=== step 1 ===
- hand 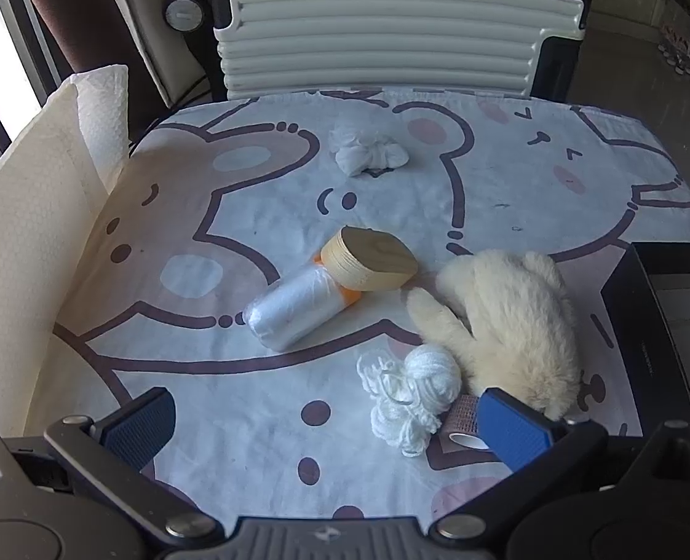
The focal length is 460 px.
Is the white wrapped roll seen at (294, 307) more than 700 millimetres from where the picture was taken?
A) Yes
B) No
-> B)
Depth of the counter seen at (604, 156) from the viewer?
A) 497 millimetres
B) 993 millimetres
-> A)
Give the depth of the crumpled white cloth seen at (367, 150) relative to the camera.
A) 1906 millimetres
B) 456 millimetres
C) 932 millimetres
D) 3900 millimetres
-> B)
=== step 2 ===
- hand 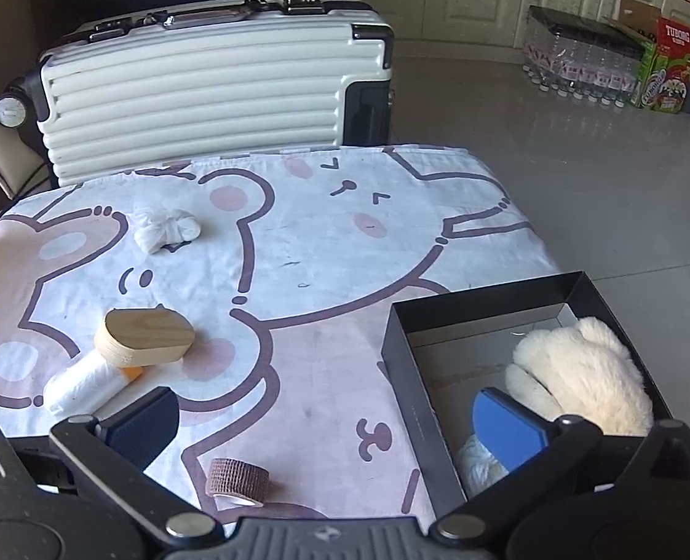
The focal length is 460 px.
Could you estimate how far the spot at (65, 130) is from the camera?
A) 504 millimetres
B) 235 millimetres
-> A)
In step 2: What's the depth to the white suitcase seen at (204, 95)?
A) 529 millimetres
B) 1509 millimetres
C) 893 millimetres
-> A)
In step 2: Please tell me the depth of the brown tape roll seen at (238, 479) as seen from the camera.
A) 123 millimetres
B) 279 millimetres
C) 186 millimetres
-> B)
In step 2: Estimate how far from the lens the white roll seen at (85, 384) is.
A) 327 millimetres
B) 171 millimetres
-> A)
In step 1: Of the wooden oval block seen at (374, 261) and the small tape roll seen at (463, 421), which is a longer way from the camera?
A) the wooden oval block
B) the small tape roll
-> A)
